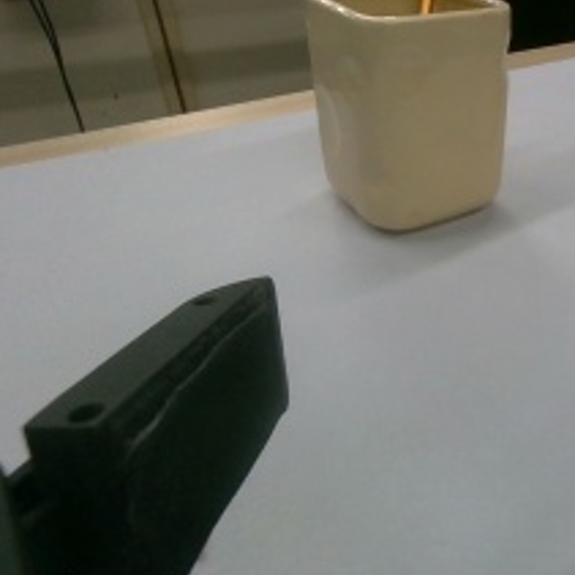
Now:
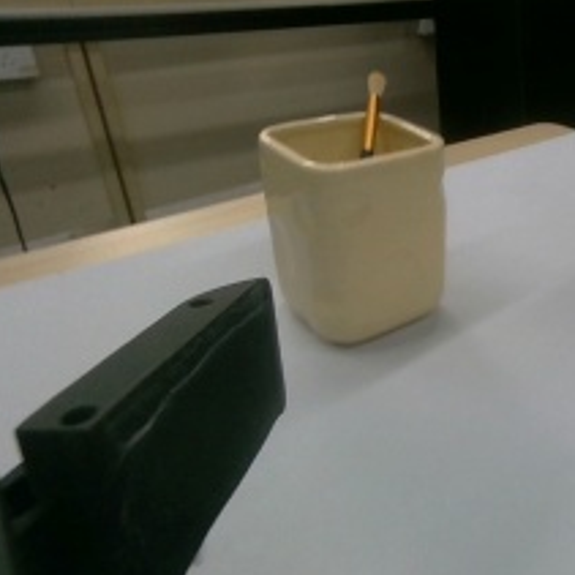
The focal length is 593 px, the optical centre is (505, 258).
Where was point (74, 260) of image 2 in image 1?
[122, 143]
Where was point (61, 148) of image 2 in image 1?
[122, 56]
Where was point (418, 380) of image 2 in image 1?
[469, 272]
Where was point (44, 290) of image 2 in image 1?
[89, 165]
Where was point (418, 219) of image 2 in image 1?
[477, 94]
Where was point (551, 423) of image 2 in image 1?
out of view
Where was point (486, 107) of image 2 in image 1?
[547, 30]
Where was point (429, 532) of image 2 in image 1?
[476, 424]
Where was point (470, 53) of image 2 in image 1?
out of view
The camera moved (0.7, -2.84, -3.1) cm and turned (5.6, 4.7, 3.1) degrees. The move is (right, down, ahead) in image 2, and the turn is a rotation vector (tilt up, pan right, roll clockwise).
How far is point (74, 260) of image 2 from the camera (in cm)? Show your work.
Same point in image 1: (122, 143)
Lens distortion: small
With the camera's turn undone = (122, 143) rotated by (-5.6, -4.7, -3.1) degrees = (50, 220)
Shift in y = 220 - 260 = -40 px
Pixels from centre = 220 - 258 = -38 px
Depth = (focal length * move down - pixels from centre * move ahead) / shift = (593 * (-2.84) - (-38) * (-3.1)) / (-40) = (-1684.12 - 117.8) / (-40) = -1801.92 / (-40) = 45.0 cm
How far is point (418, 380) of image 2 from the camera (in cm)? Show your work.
Same point in image 1: (469, 272)
Lens distortion: small
With the camera's turn undone = (469, 272) rotated by (-5.6, -4.7, -3.1) degrees = (422, 334)
Shift in y = 334 - 380 = -46 px
Pixels from centre = 334 - 258 = 76 px
Depth = (focal length * move down - pixels from centre * move ahead) / shift = (593 * (-2.84) - 76 * (-3.1)) / (-46) = (-1684.12 - (-235.6)) / (-46) = -1448.52 / (-46) = 31.5 cm
